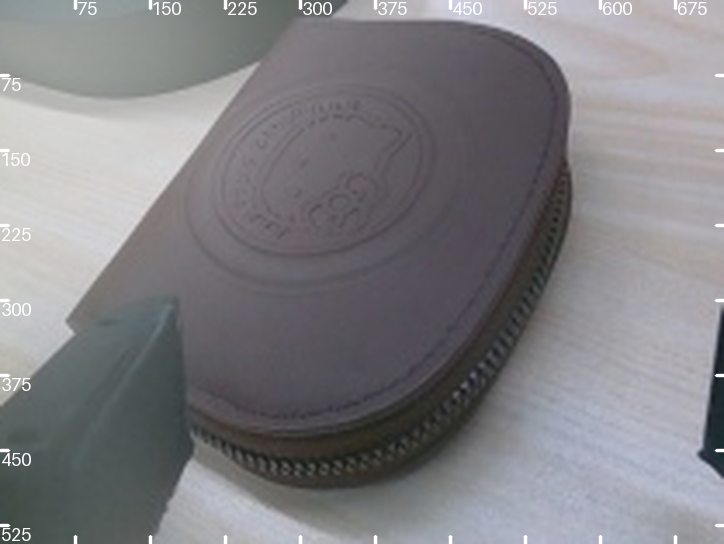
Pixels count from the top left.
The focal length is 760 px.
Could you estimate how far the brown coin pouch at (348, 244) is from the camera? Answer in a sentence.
The range from the camera to the brown coin pouch at (348, 244) is 0.147 metres.
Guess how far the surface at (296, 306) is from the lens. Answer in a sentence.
The surface at (296, 306) lies at roughly 0.142 metres from the camera.
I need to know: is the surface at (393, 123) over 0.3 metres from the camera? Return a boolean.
false
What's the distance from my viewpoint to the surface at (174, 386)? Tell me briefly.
The depth of the surface at (174, 386) is 0.094 metres.
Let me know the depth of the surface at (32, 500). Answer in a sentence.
The range from the camera to the surface at (32, 500) is 0.065 metres.
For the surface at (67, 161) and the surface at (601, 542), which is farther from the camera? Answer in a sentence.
Comparing the surface at (67, 161) with the surface at (601, 542), the object at greater depth is the surface at (67, 161).
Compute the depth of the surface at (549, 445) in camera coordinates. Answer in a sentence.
The surface at (549, 445) has a depth from the camera of 0.143 metres.
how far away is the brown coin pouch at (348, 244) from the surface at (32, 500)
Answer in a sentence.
The real-world distance between the surface at (32, 500) and the brown coin pouch at (348, 244) is approximately 0.090 metres.
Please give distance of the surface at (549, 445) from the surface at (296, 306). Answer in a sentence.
The direct distance between the surface at (549, 445) and the surface at (296, 306) works out to 0.055 metres.
